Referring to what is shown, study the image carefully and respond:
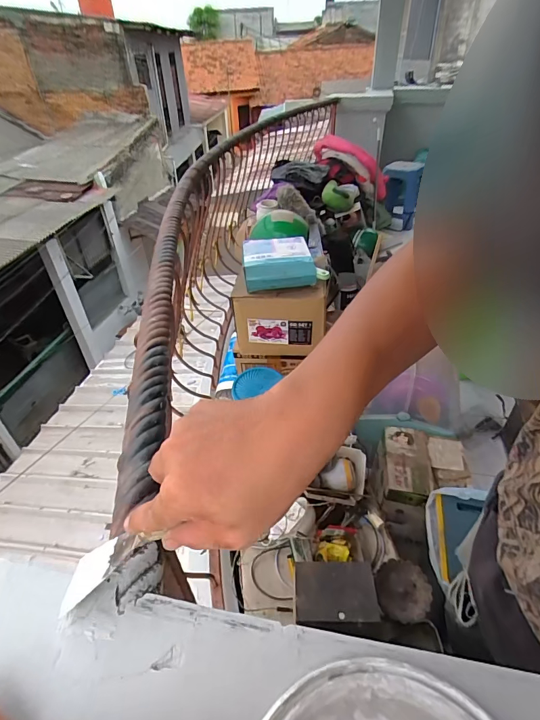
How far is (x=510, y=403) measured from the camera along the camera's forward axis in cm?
165.0

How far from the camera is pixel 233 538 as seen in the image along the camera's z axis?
21.8cm

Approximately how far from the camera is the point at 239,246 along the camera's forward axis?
234.2cm

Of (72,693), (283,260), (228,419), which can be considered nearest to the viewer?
(228,419)

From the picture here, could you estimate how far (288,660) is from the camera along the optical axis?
259 millimetres

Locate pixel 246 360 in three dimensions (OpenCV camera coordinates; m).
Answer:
(-0.080, 0.001, 1.323)

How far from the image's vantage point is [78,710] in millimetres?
243

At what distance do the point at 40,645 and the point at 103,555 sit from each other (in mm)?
69

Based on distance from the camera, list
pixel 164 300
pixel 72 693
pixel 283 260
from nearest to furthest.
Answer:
pixel 72 693 < pixel 164 300 < pixel 283 260

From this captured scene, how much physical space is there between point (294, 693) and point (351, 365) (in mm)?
204

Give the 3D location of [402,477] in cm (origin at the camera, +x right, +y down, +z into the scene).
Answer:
(39.1, 34.5, 113.4)

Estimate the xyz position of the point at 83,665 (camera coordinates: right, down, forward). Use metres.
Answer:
(-0.126, 0.206, 0.261)

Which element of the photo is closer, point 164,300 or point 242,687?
point 242,687

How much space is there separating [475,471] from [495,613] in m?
1.142

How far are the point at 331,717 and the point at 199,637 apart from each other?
0.315 ft

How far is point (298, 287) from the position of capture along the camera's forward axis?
113.4 centimetres

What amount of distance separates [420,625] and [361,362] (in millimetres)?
661

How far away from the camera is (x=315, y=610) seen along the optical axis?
25.07 inches

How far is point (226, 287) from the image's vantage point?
212.0cm

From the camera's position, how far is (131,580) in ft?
0.990

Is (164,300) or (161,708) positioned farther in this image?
(164,300)

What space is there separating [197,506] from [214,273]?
1.937 meters
